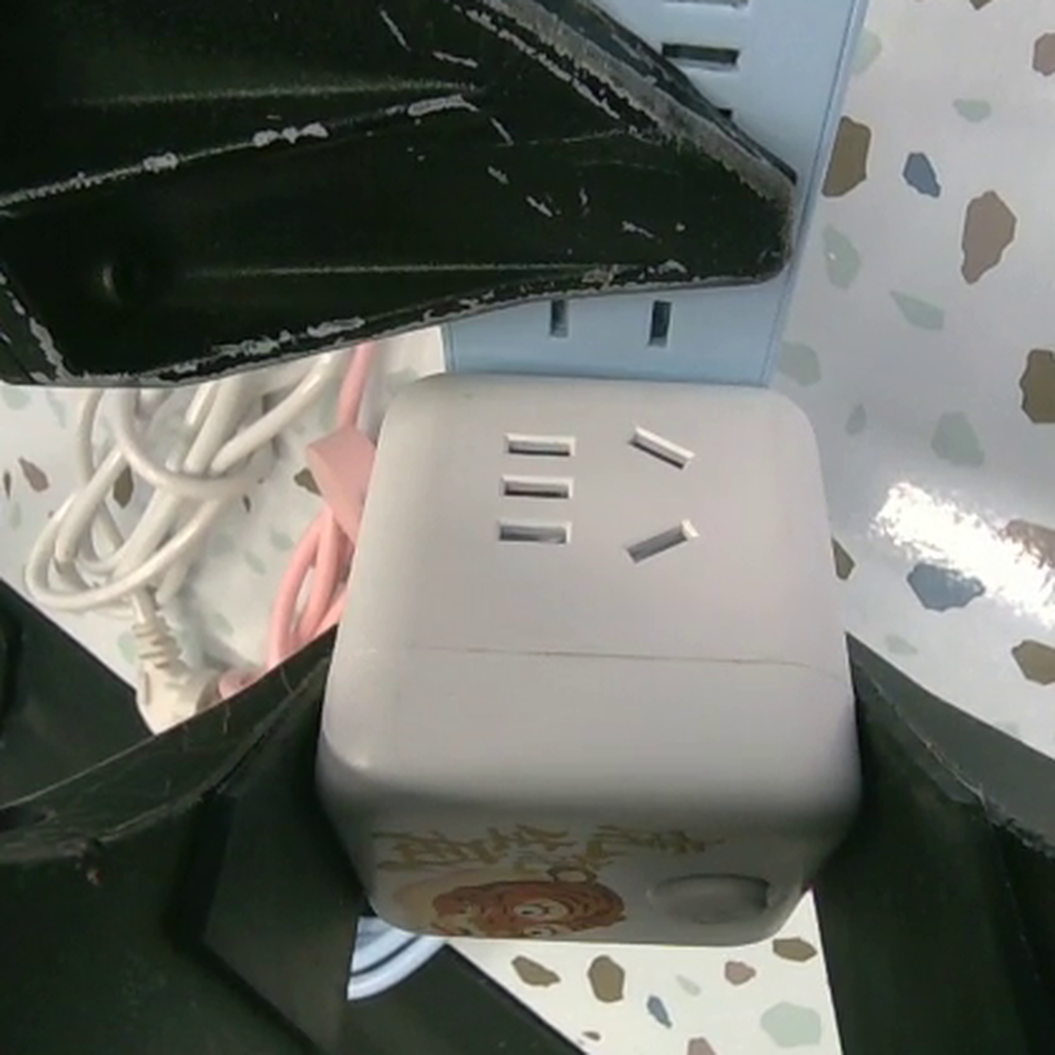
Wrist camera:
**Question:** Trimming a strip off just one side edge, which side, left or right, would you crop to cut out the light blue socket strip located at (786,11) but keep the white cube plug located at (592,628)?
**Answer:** Right

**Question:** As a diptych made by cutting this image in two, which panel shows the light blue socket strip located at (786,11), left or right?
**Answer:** Right

